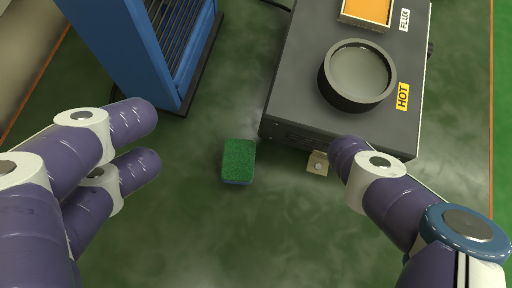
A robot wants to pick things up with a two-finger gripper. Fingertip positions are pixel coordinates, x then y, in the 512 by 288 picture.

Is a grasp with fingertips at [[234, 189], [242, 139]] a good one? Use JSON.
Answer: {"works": false, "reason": "blocked"}

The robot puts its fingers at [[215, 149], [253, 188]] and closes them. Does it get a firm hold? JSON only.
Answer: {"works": true}

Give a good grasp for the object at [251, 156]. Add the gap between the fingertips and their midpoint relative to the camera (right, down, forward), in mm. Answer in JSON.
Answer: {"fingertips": [[214, 161], [261, 165]], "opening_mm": 67, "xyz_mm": [-26, 28, 417]}

